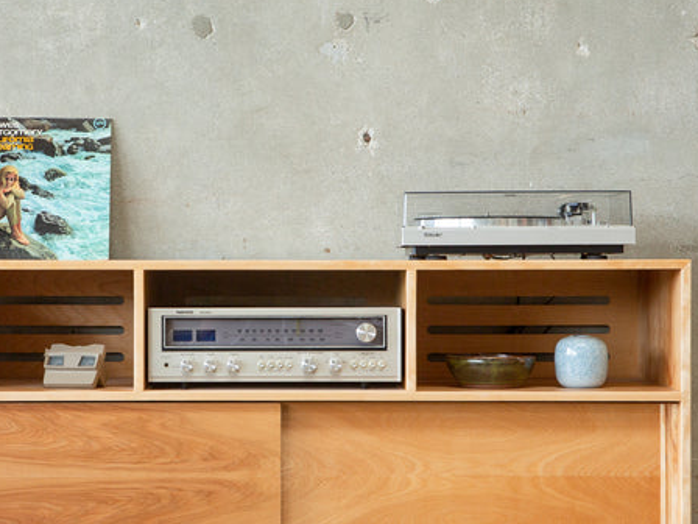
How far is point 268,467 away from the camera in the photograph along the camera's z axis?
2204mm

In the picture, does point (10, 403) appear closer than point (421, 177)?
Yes

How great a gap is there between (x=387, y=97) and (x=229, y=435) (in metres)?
1.04

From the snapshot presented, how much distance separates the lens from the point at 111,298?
260cm

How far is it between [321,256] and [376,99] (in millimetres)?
447

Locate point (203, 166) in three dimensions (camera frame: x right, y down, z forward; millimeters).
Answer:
(-393, -258, 2664)

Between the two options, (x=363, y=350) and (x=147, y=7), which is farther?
(x=147, y=7)

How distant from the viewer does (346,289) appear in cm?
266

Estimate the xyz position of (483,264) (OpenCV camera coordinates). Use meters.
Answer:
(0.30, 0.01, 2.22)

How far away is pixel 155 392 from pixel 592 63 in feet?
4.82

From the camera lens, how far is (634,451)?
2.28 meters

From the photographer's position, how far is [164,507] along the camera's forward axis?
7.15 feet

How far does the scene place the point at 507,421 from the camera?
226 centimetres

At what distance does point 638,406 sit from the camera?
7.49 feet

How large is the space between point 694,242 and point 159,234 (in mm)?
1439

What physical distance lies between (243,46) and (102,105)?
0.41m

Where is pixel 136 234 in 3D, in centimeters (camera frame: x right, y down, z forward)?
(-58, -7, 265)

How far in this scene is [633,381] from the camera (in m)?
2.57

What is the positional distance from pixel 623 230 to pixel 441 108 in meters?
0.64

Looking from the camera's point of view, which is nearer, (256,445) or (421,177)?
(256,445)

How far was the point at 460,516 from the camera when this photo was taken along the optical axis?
2.24 meters
